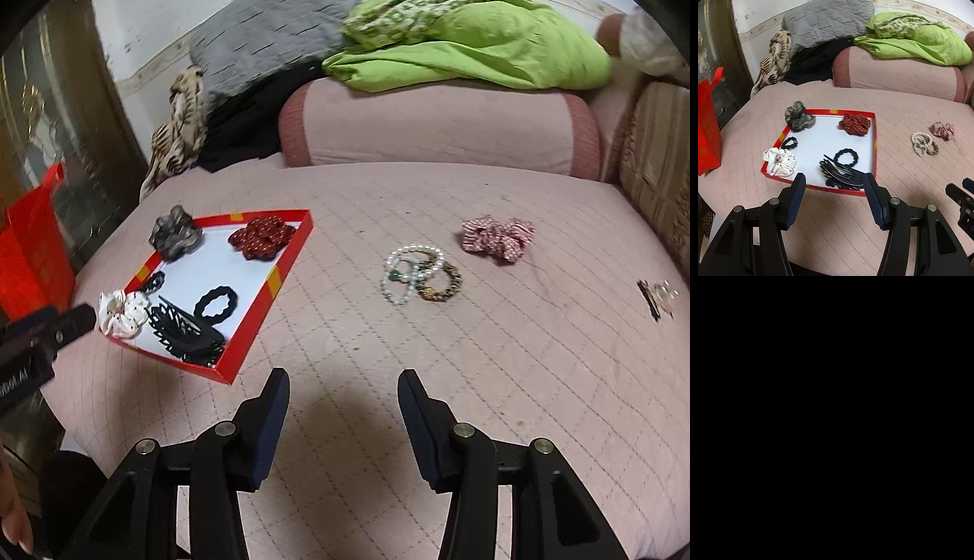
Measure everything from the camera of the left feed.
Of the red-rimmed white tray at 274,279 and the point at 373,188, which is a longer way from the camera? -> The point at 373,188, it's more distant.
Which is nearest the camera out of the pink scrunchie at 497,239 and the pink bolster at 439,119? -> The pink scrunchie is closest.
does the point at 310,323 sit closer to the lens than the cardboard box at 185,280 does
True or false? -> true
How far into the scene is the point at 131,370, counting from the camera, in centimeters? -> It's about 26.2 cm away.
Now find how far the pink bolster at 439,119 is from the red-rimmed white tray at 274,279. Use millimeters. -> Roughly 479 mm.
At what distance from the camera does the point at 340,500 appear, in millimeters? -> About 152 mm from the camera.
